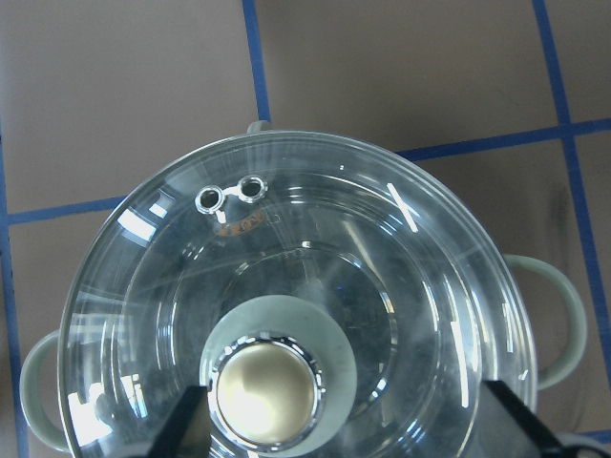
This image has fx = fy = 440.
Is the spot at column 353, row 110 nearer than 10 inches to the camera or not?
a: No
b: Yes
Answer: a
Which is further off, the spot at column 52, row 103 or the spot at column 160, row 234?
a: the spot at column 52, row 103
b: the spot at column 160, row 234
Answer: a
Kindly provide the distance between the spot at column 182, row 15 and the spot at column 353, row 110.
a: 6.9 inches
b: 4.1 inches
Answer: a
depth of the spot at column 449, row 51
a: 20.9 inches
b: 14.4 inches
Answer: b
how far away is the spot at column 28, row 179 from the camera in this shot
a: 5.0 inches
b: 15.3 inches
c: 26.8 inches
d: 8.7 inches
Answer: b
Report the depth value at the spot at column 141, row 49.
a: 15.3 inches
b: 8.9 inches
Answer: a
